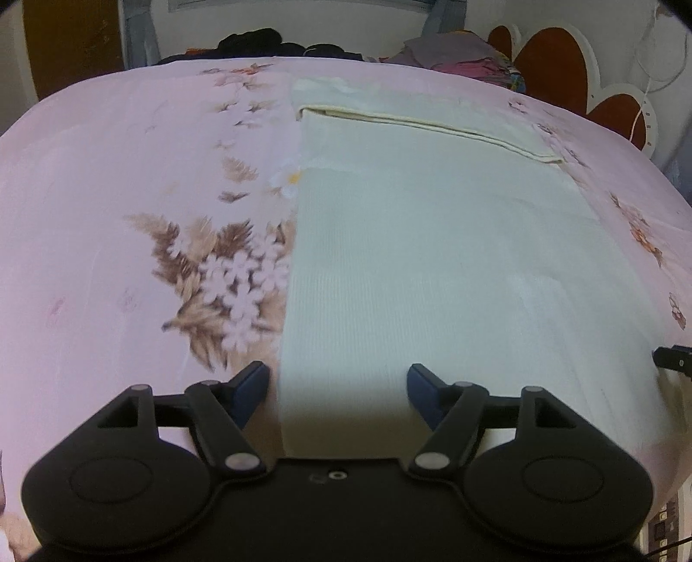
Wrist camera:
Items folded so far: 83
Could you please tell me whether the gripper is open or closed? The gripper is open.
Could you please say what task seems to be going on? Folding or laying out fabric
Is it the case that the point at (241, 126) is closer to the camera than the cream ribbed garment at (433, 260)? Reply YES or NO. NO
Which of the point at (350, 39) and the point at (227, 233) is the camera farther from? The point at (350, 39) lies farther out.
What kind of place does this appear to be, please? A bedroom, on a bed
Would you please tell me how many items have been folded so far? So far, 83 items have been folded.
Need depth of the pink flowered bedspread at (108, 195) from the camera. It's roughly 216mm from the lens.
